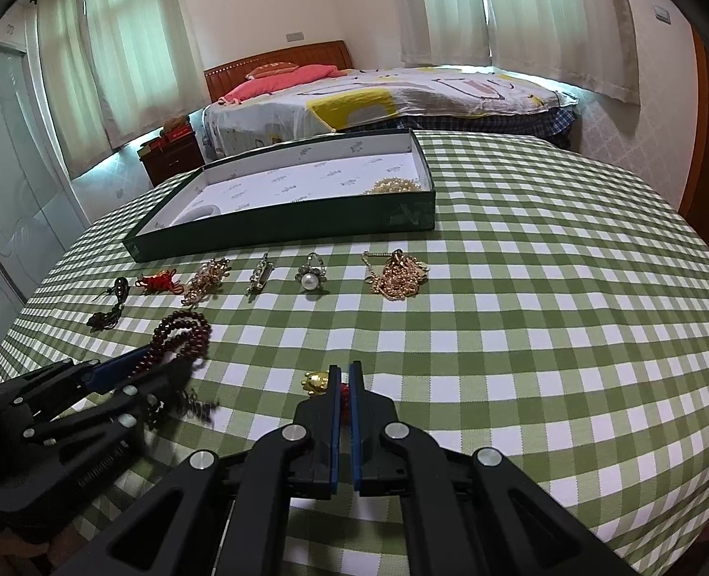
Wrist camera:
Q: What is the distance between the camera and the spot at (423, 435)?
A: approximately 0.073 m
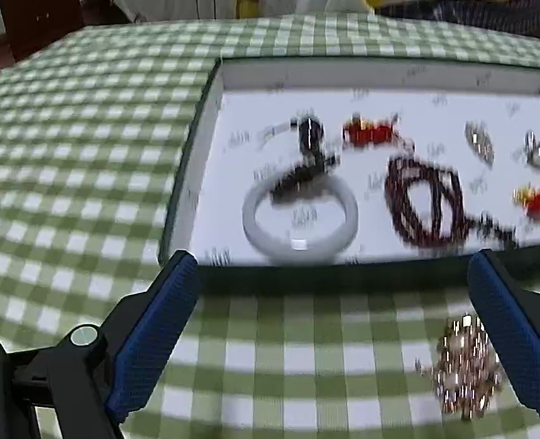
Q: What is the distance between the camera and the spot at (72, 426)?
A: approximately 0.056 m
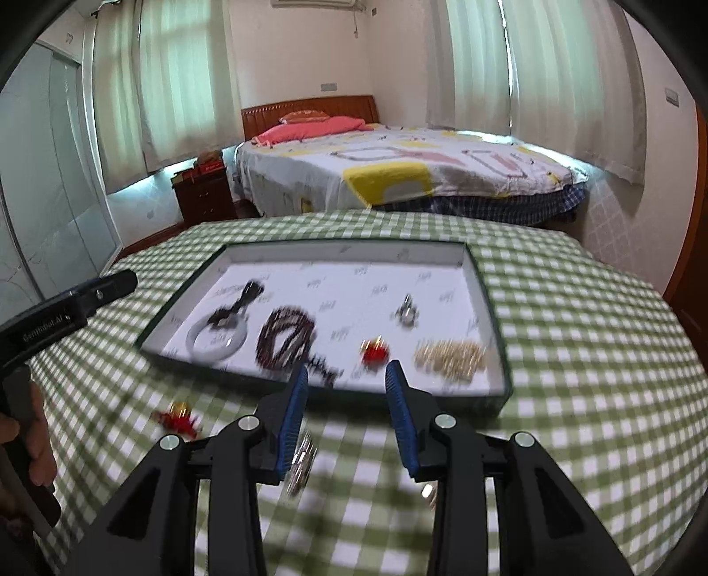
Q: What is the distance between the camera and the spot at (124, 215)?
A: approximately 1.788 m
